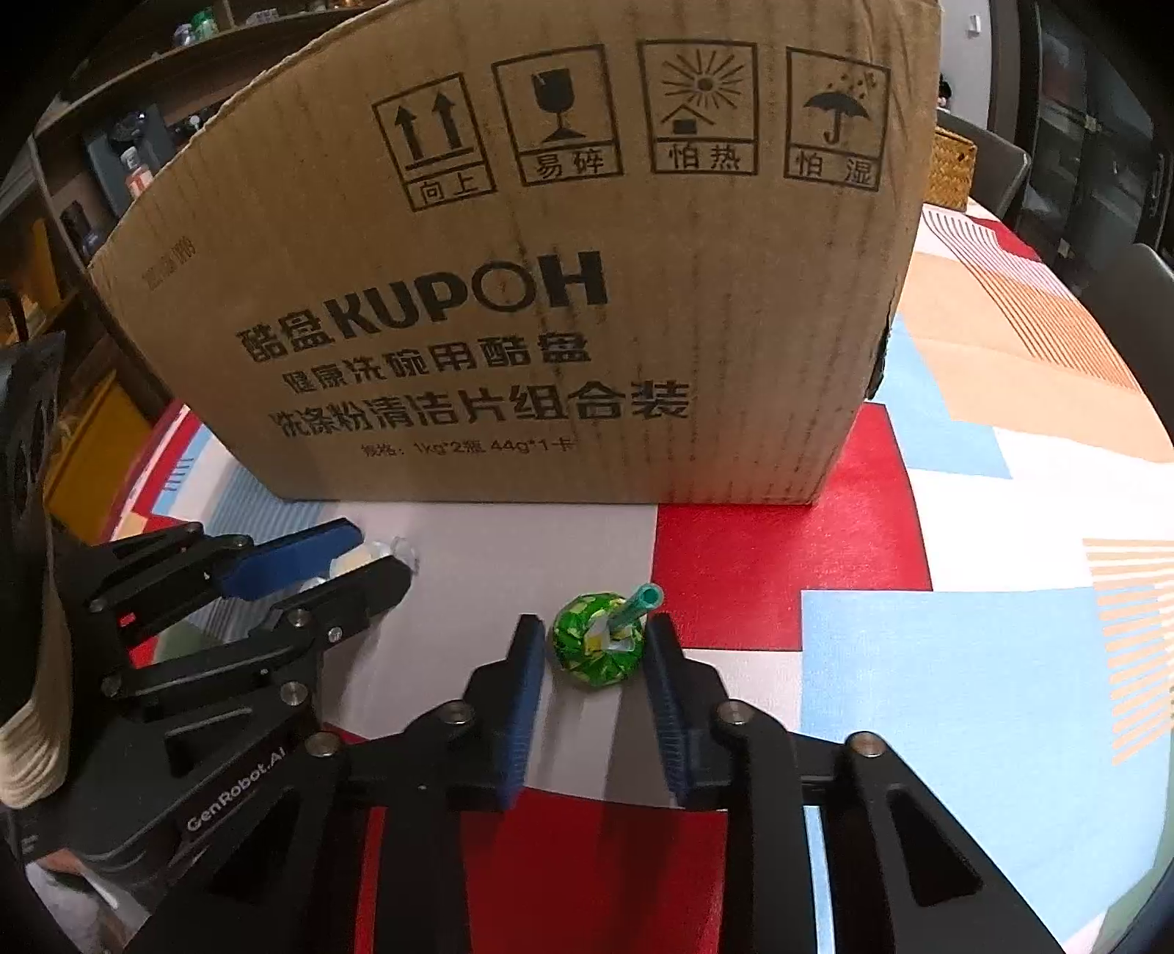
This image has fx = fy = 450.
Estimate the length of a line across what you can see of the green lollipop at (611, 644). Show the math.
Physical size: about 2.4 cm
Endpoints: (603, 593), (618, 681)
Size in pixels = sqrt((618 - 603)^2 + (681 - 593)^2) = 89 px
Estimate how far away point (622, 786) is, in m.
0.106
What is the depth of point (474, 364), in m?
0.100
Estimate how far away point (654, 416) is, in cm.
11.0
